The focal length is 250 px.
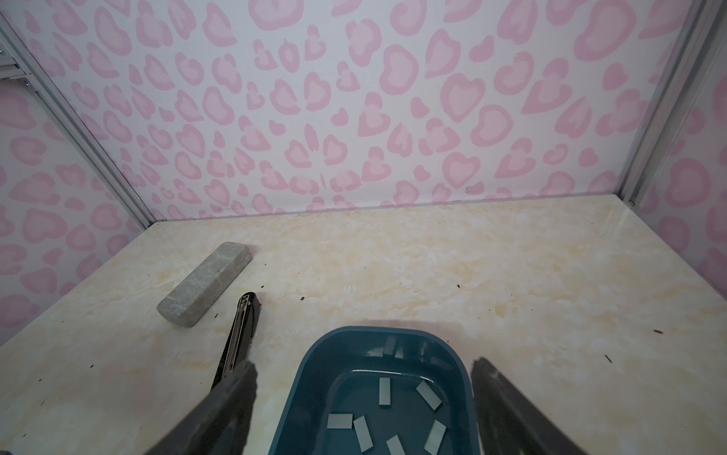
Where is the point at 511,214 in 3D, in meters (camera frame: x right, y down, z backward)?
(0.279, -0.023, -0.473)

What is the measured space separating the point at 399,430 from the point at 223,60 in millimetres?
630

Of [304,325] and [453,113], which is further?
[453,113]

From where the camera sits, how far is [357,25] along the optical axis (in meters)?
0.425

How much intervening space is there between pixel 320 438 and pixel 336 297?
17.6 centimetres

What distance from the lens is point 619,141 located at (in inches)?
17.53

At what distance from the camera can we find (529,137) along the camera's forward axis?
1.538 ft

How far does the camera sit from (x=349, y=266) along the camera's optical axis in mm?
451

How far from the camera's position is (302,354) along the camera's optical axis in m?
0.344

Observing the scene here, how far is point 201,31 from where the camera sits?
1.554ft

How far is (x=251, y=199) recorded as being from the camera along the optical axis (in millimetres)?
675

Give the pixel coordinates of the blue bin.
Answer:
[387, 330]

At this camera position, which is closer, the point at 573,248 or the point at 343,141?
the point at 573,248

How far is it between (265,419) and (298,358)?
69 millimetres

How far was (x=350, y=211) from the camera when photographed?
0.588m

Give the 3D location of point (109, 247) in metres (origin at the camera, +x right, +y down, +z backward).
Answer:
(-0.698, 0.049, -0.703)

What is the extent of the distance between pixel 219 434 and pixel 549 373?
32.6cm

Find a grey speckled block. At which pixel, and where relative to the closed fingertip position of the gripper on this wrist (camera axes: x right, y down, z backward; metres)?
(205,289), offset (-0.263, 0.046, -0.335)

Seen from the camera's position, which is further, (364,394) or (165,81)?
(165,81)
